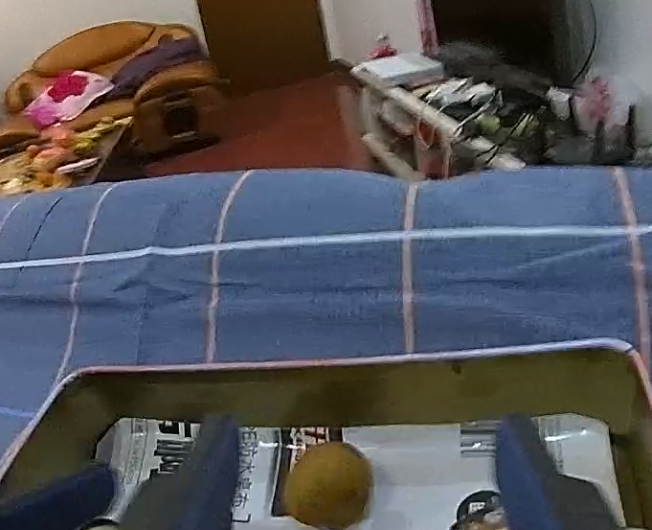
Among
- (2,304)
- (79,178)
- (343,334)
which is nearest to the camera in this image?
(343,334)

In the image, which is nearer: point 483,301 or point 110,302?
point 483,301

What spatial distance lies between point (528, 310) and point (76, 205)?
10.17 inches

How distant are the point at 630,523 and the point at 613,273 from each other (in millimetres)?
92

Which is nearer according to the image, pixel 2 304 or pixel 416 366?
pixel 416 366

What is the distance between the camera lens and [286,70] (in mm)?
4311

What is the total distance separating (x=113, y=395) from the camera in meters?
0.215

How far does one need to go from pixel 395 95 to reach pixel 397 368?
183.1cm

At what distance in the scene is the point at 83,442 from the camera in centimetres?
21.1

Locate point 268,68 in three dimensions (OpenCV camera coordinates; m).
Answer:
(-0.445, -1.481, 4.270)

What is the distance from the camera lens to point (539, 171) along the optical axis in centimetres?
24.0

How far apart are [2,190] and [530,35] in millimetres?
1752

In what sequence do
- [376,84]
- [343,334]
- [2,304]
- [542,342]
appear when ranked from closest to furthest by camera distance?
[542,342] < [343,334] < [2,304] < [376,84]

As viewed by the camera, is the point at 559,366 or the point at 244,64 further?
the point at 244,64

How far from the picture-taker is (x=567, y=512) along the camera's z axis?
77mm

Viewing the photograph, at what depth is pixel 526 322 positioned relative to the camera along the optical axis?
0.682 ft

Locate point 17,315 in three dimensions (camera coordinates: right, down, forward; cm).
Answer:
(-18.1, 2.9, 31.1)

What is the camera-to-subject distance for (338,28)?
4089 millimetres

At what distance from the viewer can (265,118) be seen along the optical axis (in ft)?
12.019

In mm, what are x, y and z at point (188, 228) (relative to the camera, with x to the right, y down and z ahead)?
(-67, -18, 282)

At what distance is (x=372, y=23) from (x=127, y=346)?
10.969 ft

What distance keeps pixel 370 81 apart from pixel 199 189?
1908mm

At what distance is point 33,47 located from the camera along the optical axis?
3.721m
